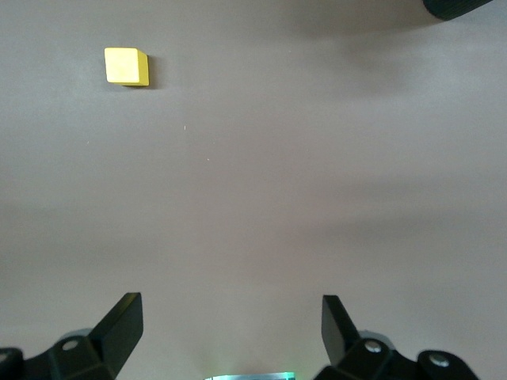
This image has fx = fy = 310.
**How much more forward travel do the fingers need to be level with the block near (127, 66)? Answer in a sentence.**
Moving straight along its axis, the tool tip reaches the level of the block near (127, 66) after 325 millimeters.

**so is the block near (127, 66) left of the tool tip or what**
Yes.

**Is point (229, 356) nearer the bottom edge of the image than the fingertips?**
Yes.

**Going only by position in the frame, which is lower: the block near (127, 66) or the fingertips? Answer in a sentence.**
In the frame, the fingertips appear lower than the block near (127, 66).

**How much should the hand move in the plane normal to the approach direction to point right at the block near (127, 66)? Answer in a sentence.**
Move the gripper 180 millimeters to the left and 212 millimeters up.

